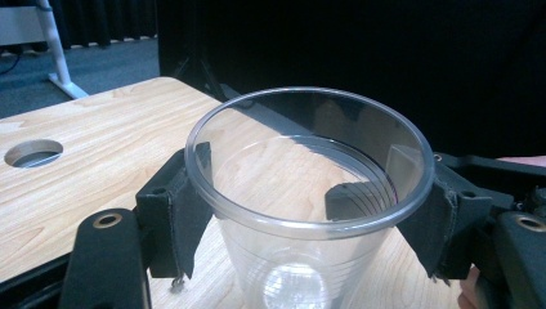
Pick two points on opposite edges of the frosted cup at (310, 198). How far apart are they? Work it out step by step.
Actual size ~ 5.4 cm
Edges: (205, 198), (424, 198)
Size in pixels = 424 - 205 = 219 px
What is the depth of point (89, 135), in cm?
34.0
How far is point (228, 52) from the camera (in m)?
1.266
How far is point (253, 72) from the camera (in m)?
1.222
